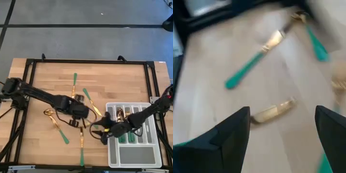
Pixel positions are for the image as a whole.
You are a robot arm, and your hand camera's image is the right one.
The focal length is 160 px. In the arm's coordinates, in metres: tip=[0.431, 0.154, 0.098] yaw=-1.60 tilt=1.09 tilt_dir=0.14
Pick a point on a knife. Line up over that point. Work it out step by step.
Knife: at (273, 111)
Where the gripper would land: (306, 156)
Error right in the image ≈ -0.039 m
Error up in the image ≈ 0.066 m
Image right, in the arm's axes = (cos(yaw), sin(yaw)) = (cos(-1.60), sin(-1.60)) = (-0.029, -1.000)
Image up, in the arm's axes = (-sin(yaw), cos(yaw)) = (1.000, -0.029)
Move = error right × image right + error up × image up = -0.039 × (-0.029, -1.000) + 0.066 × (1.000, -0.029) = (0.067, 0.037) m
New position = tip + move = (0.431, 0.154) + (0.067, 0.037) = (0.498, 0.191) m
Length of the move = √(0.067² + 0.037²) = 0.077 m
Lined up before the move (within 0.02 m)? 0.077 ≥ 0.02, so no
